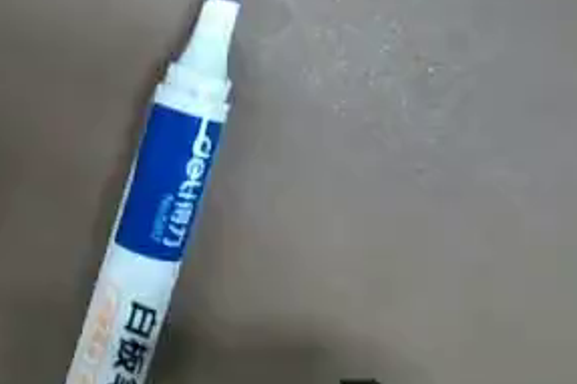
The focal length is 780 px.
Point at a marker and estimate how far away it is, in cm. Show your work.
Location: (105, 378)
Edges: (99, 274), (170, 296)
Size in the image = √((170 − 99)² + (296 − 274)²) = 74 px
Physical size ≈ 1.4 cm
Distance from the camera = focal length × physical size / size in the image = 780 × 1.4 / 74 = 14.8 cm
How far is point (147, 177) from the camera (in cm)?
14.8
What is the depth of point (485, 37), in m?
0.16
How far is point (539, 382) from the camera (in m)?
0.17
